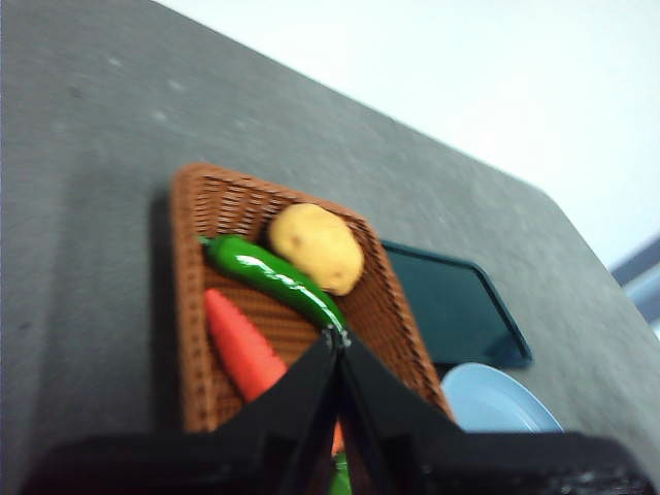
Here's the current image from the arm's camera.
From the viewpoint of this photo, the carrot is 30 cm away.
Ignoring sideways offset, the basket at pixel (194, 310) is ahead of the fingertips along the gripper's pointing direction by 13 cm.
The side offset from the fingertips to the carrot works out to 6 cm left.
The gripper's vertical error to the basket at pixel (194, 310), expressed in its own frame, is 6 cm down.
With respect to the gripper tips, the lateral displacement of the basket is 8 cm left.
